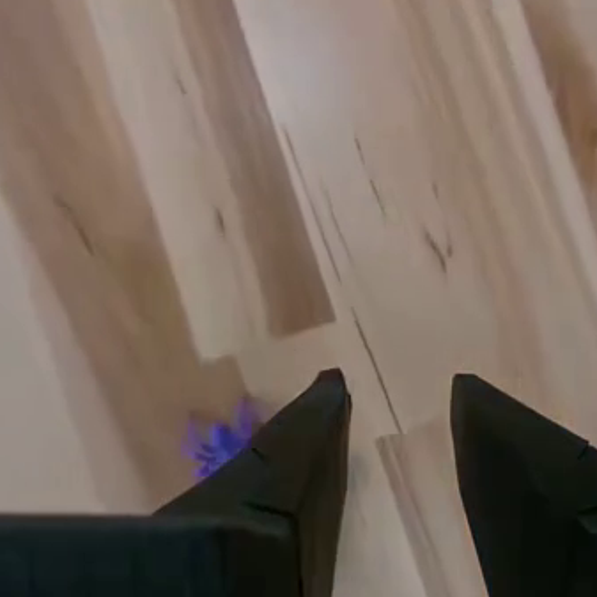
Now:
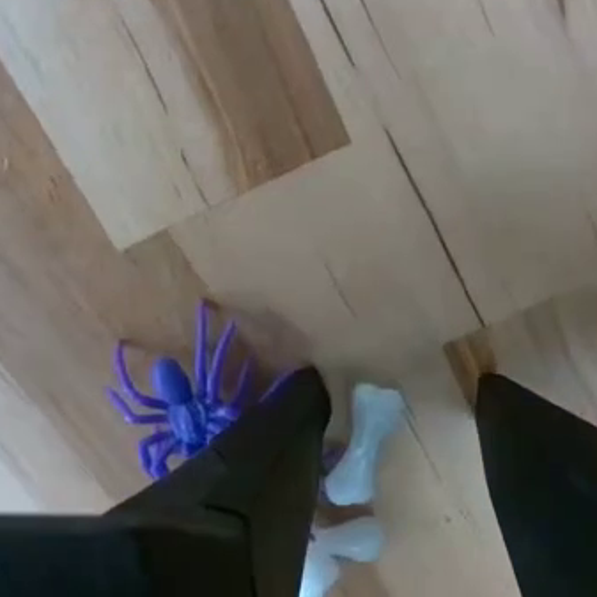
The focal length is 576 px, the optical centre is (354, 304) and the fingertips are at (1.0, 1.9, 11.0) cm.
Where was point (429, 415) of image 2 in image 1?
[365, 493]
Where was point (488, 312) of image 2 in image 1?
[403, 423]
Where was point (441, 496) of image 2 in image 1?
[370, 551]
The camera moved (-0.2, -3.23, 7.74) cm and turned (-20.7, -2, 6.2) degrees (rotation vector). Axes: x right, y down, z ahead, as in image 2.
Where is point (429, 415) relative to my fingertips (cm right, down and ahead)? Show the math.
Same point in image 1: (365, 493)
Lens distortion: small
Corrected for the turn = (365, 493) rotated by (20.7, 2, -6.2) degrees = (393, 276)
Disparity in y = 276 − 415 = -139 px
Pixels from centre = 276 − 304 = -28 px
Depth = (focal length × move down − pixels from centre × move ahead) ÷ disparity = (576 × (-3.23) − (-28) × 7.74) ÷ (-139) = (-1860.48 − (-216.72)) ÷ (-139) = -1643.76 ÷ (-139) = 11.8 cm
Right of the camera = (x − centre x) × depth ÷ focal length = (429 − 354) × 11.8 ÷ 576 = 1.5 cm
Down from the camera = (y − centre y) × depth ÷ focal length = (415 − 304) × 11.8 ÷ 576 = 2.3 cm
Offset = (right, down, depth) − fingertips = (1.5, 2.3, 11.8) − (1.0, 1.9, 11.0) = (0.5, 0.4, 0.8) cm
If I closed now, would that point be between the fingertips? maybe
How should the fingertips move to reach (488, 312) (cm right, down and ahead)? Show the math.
Same point in image 1: (403, 423)
Lens distortion: small
Corrected for the turn = (403, 423) rotated by (20.7, 2, -6.2) degrees = (424, 206)
Disparity in y = 206 − 312 = -106 px
Pixels from centre = 206 − 304 = -98 px
Depth = (focal length × move down − pixels from centre × move ahead) ÷ disparity = (576 × (-3.23) − (-98) × 7.74) ÷ (-106) = (-1860.48 − (-758.52)) ÷ (-106) = -1101.96 ÷ (-106) = 10.4 cm
Right of the camera = (x − centre x) × depth ÷ focal length = (488 − 354) × 10.4 ÷ 576 = 2.4 cm
Down from the camera = (y − centre y) × depth ÷ focal length = (312 − 304) × 10.4 ÷ 576 = 0.1 cm
Offset = (right, down, depth) − fingertips = (2.4, 0.1, 10.4) − (1.0, 1.9, 11.0) = (1.4, -1.8, -0.6) cm
If I closed now, would that point be between the fingertips? no
